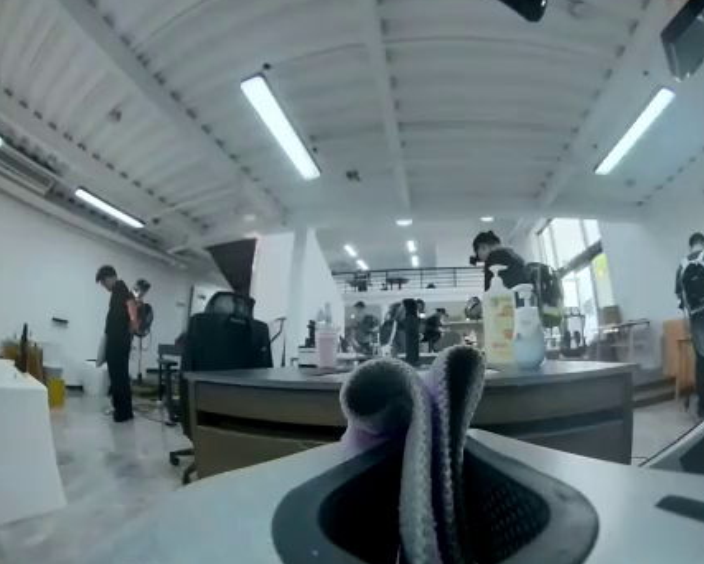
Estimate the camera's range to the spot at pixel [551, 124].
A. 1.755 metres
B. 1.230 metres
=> A
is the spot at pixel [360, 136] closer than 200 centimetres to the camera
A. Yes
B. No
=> B
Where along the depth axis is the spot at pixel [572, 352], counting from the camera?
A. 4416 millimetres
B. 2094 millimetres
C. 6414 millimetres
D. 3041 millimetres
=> D
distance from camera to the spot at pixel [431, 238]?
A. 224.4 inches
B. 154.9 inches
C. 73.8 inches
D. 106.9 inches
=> B
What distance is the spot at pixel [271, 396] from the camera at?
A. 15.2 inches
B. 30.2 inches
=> A
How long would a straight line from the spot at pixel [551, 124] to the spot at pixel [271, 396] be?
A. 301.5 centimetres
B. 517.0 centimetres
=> A
